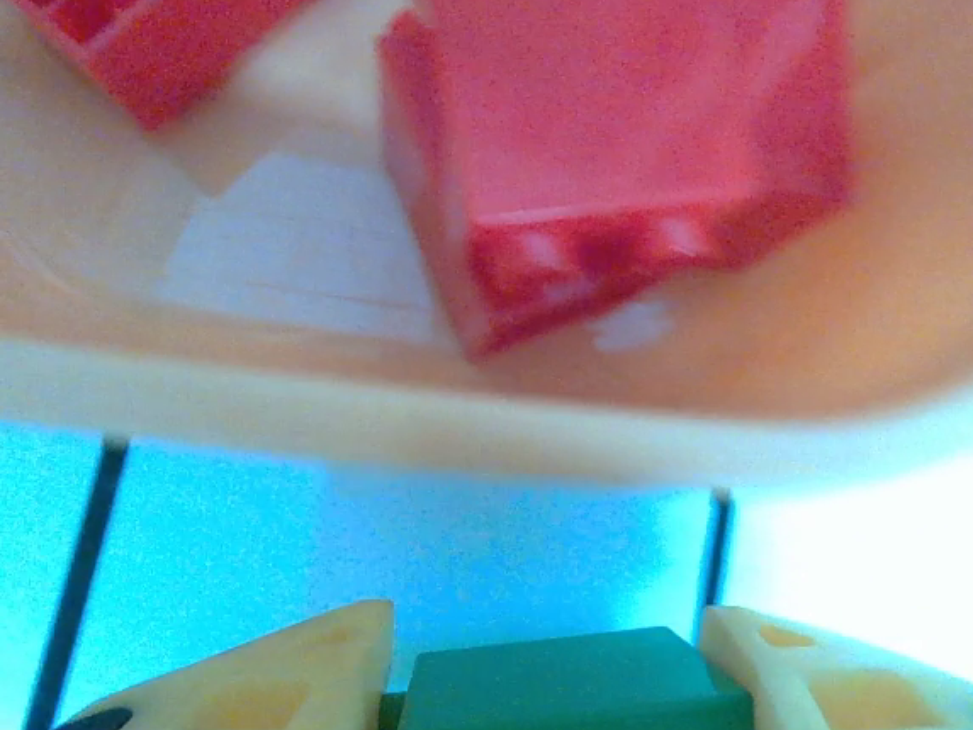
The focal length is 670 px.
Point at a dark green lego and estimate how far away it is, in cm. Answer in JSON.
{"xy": [613, 715], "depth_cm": 6.9}
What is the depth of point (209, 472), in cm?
10.5
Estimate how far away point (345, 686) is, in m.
0.069
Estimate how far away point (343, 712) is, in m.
0.064
